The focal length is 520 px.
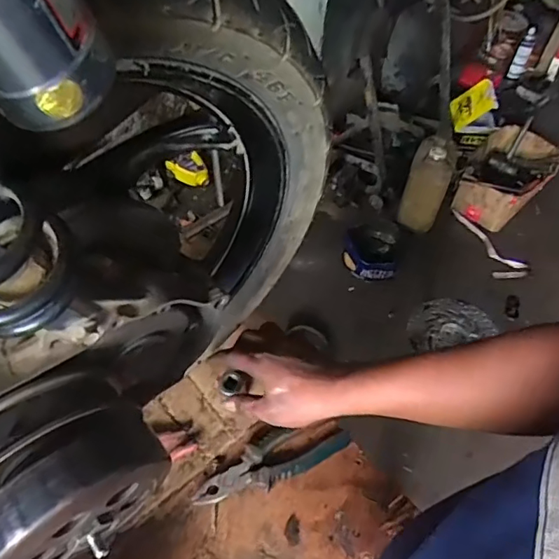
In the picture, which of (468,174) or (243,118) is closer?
(243,118)

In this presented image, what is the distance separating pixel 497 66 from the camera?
7.107 ft

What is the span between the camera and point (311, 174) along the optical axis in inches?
17.76

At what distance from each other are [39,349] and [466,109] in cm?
179.1

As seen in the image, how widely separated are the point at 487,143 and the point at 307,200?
5.060 feet

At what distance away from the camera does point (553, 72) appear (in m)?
2.094

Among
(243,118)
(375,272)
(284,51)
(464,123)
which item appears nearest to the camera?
(284,51)

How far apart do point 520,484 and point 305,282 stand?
4.229 ft

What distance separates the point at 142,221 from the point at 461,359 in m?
0.293

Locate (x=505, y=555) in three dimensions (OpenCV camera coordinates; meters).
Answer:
(0.112, 0.137, 0.258)

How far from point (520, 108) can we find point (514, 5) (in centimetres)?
57.9

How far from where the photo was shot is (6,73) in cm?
16.5

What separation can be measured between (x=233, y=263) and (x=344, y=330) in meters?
1.058

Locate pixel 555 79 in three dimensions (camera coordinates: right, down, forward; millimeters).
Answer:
(1114, -806, 2088)

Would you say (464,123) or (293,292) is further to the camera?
(464,123)

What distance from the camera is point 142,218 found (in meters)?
0.377

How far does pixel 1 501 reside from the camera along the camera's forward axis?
10.21 inches

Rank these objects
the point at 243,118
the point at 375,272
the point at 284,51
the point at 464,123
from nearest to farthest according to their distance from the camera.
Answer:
the point at 284,51
the point at 243,118
the point at 375,272
the point at 464,123

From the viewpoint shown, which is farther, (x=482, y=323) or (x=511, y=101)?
(x=511, y=101)

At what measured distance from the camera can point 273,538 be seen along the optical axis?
52.6 centimetres

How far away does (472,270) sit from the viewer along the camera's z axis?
1584 mm

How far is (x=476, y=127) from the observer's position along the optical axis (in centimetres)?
179.1

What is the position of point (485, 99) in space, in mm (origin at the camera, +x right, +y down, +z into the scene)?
(674, -587, 1693)
